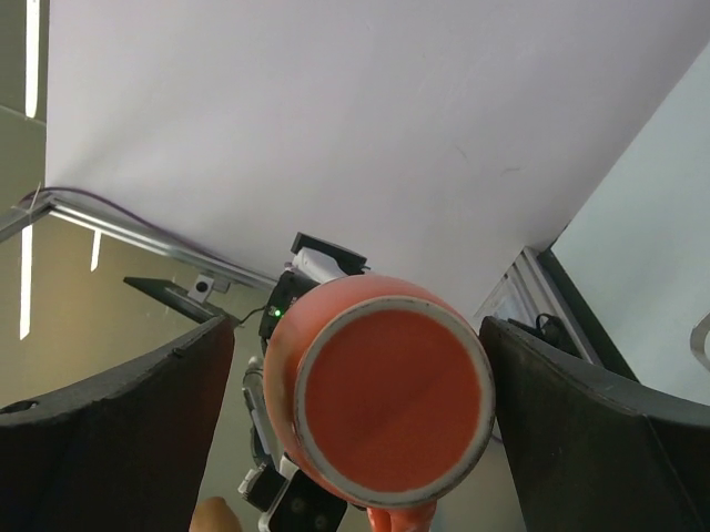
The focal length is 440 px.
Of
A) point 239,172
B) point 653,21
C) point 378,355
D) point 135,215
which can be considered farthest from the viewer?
point 135,215

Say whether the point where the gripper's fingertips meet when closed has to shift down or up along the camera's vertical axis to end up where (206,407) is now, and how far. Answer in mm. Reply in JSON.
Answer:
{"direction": "down", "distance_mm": 22}

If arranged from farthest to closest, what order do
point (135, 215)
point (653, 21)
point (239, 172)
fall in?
point (135, 215) → point (239, 172) → point (653, 21)

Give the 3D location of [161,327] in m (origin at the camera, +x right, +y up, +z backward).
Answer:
(-0.431, -0.127, -0.937)

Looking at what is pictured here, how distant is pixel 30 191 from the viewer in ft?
2.82

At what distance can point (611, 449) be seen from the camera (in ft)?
0.24

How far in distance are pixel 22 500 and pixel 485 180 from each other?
0.81 m

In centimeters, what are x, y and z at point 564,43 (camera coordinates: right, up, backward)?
(31.8, 35.1, -66.8)

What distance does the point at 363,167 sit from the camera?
0.80 m

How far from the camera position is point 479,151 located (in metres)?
0.77

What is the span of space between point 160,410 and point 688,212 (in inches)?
24.99

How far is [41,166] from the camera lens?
86.1 cm

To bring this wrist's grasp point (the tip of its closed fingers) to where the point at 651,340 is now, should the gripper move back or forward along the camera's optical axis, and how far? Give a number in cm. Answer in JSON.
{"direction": "forward", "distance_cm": 36.4}

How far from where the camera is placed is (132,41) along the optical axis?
27.91 inches

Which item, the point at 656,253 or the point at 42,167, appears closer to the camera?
the point at 656,253

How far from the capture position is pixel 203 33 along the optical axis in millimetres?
695

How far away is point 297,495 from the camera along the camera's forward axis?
0.894 ft

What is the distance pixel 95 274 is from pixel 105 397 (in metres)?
0.99

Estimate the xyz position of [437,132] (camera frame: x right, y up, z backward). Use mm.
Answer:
(136, 239, -758)

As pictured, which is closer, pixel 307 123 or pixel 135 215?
pixel 307 123

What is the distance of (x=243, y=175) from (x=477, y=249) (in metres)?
0.48

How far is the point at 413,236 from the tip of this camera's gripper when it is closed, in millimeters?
739

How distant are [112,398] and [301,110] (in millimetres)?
742

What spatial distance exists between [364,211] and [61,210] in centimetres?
61.6

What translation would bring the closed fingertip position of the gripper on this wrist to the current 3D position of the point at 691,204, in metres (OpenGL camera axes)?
(0.411, 0.097, -0.380)

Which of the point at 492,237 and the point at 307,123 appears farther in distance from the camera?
the point at 492,237

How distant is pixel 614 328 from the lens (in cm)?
57.5
